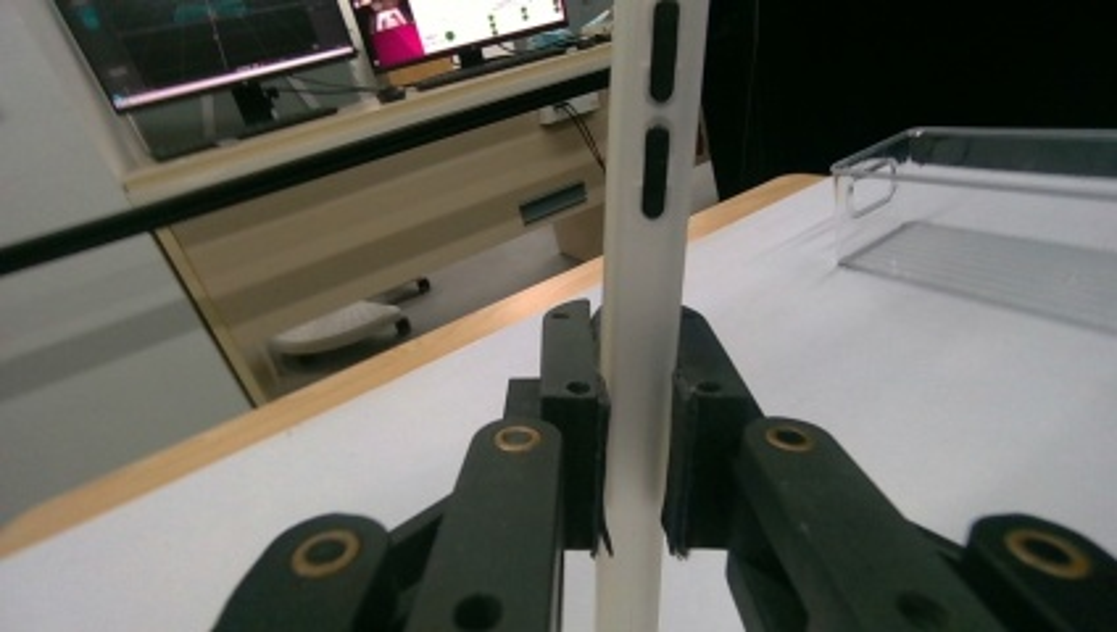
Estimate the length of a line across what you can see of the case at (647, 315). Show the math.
Physical size ≈ 1.1 cm
Edge pixels: (602, 311), (681, 318)
Size in the image = sqrt((681 - 602)^2 + (318 - 311)^2) = 79 px
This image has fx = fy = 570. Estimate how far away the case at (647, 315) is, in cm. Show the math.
Depth = focal length * physical size / size in the image = 570 * 1.1 / 79 = 7.9 cm
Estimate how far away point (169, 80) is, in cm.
145.3
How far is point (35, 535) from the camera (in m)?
0.38
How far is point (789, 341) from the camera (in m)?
0.35
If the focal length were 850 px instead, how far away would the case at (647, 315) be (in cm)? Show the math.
Depth = focal length * physical size / size in the image = 850 * 1.1 / 79 = 11.8 cm
